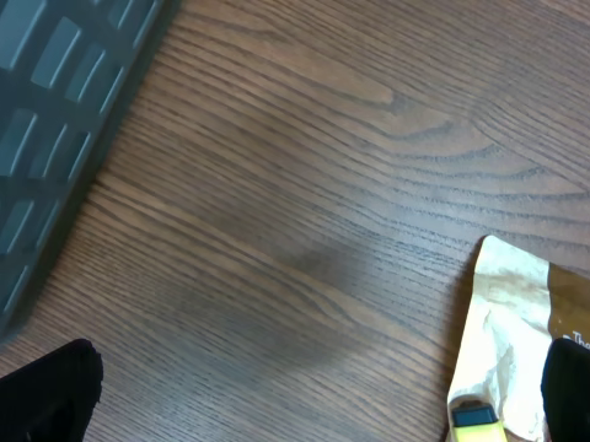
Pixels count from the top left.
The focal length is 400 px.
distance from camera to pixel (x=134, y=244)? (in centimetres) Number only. 24.4
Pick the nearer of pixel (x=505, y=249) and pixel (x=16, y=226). pixel (x=16, y=226)
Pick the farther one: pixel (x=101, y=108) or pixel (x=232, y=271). pixel (x=232, y=271)
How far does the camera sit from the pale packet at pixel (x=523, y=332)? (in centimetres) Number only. 21.4
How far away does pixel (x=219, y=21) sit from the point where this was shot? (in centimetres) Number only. 24.2
